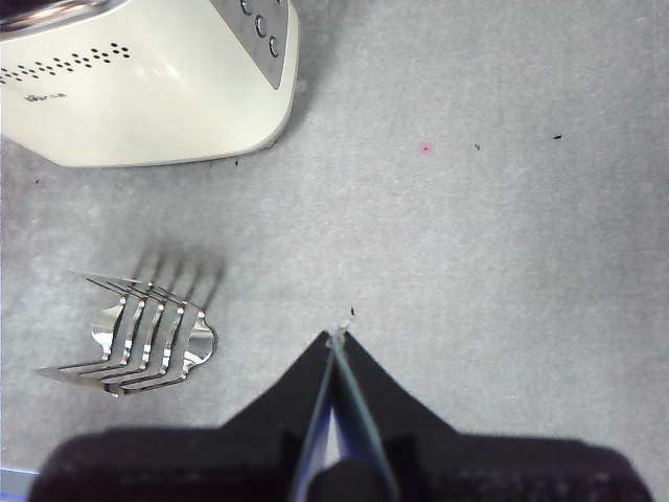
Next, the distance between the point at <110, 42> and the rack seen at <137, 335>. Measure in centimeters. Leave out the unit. 22.0
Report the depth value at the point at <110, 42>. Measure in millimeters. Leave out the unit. 251
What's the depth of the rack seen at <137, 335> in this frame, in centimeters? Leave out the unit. 37.5
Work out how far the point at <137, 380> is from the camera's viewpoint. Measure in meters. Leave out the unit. 0.355
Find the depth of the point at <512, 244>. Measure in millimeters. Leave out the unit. 317
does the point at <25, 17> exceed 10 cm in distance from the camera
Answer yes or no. Yes.
